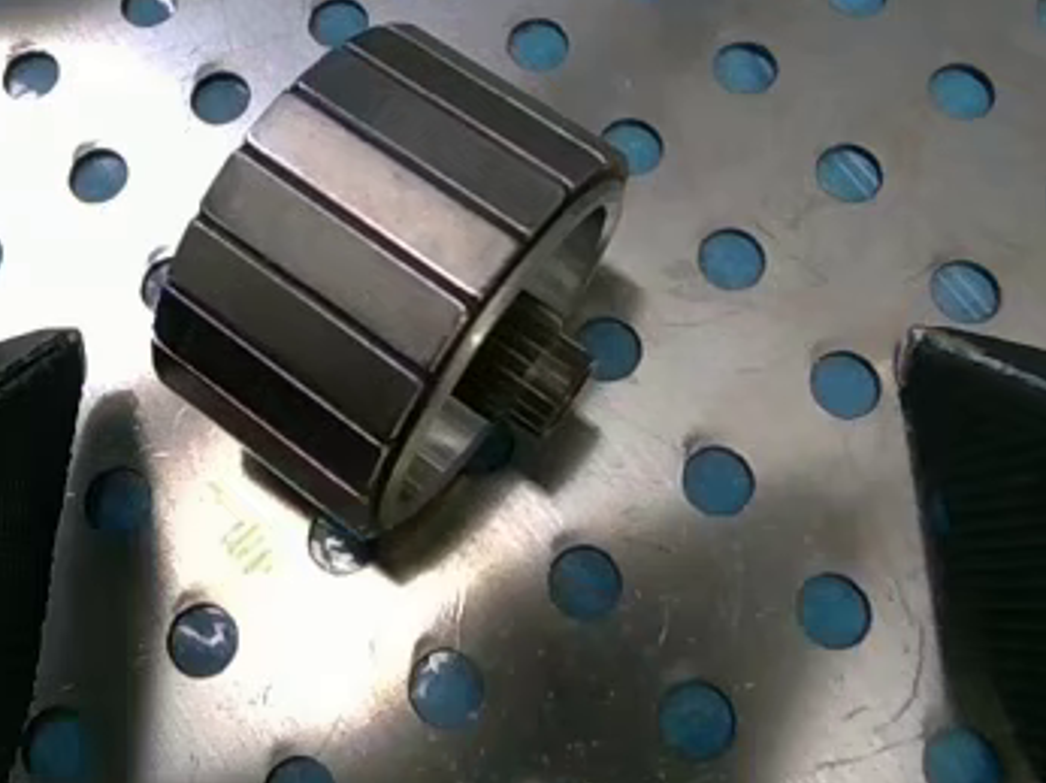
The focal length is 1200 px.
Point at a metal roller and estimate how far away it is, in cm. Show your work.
Location: (379, 276)
Edge pixels: (273, 470), (523, 96)
Size in the image = √((523 − 273)² + (470 − 96)²) = 450 px
Physical size ≈ 3.4 cm
Depth = focal length × physical size / size in the image = 1200 × 3.4 / 450 = 9.1 cm
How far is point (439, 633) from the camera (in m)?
0.100
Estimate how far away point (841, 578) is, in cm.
9.9
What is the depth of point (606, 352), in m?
0.109
